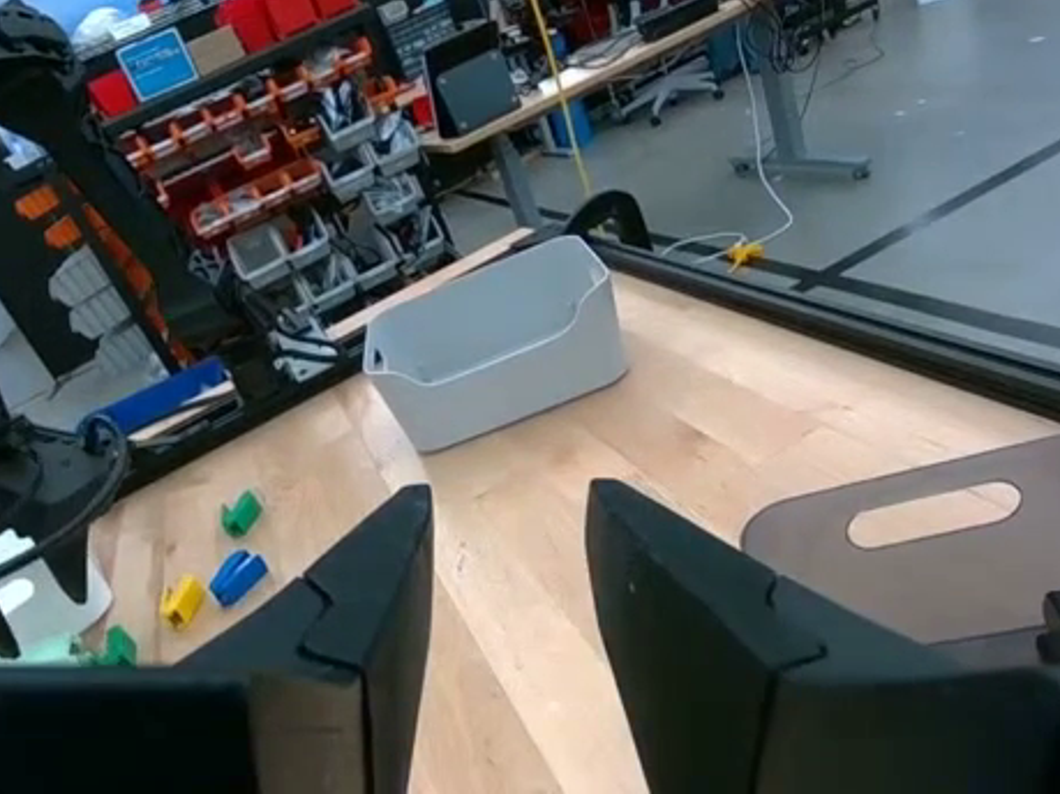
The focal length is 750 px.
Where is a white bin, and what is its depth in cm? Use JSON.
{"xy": [502, 363], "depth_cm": 54.1}
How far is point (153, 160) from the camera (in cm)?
224.7
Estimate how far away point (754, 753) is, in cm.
6.1
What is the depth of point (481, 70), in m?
2.269
